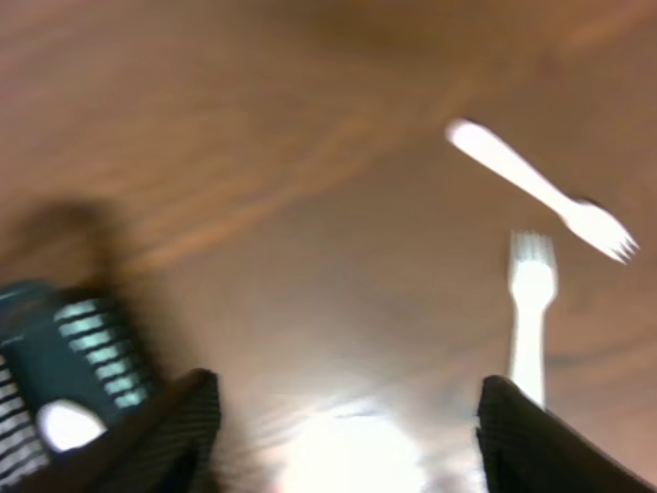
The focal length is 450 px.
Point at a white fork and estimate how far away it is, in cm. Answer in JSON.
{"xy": [589, 220], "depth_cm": 34.0}
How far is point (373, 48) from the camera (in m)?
0.347
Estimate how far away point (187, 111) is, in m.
0.358
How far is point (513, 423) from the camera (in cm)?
7.6
